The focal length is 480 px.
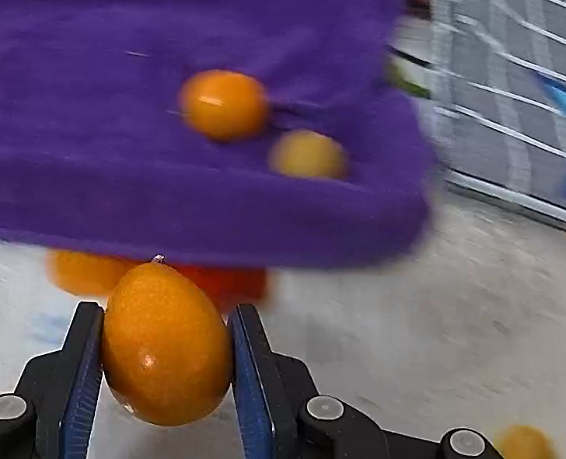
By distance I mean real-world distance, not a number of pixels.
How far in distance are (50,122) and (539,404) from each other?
0.789 feet

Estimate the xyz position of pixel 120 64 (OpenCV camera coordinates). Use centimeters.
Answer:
(-8.5, -9.0, 23.7)

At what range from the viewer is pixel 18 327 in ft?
0.463

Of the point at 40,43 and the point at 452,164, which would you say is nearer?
the point at 452,164

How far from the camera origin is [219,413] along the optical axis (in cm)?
13.6

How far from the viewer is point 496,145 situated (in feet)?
0.684

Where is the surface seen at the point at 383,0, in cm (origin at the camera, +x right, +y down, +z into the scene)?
(7.2, -14.4, 28.2)

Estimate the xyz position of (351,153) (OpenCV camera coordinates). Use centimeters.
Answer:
(3.0, -3.2, 20.5)

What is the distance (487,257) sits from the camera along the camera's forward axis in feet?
0.632

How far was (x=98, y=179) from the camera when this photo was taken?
0.474 ft

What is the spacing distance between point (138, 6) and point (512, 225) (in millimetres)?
257

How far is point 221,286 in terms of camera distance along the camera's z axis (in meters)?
0.166

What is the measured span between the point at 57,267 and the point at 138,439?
7.1 cm

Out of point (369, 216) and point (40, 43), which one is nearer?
point (369, 216)

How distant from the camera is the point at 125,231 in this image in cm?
15.6

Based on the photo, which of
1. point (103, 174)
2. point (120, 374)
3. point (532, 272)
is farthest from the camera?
point (532, 272)

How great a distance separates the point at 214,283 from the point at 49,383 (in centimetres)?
9.1

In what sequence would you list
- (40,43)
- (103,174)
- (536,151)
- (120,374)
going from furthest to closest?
(40,43) → (536,151) → (103,174) → (120,374)

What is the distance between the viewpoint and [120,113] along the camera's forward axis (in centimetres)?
21.0

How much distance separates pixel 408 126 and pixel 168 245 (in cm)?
10.4

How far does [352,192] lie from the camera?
15.4 cm

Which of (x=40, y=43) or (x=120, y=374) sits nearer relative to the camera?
(x=120, y=374)

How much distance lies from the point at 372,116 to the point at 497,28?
0.493 feet
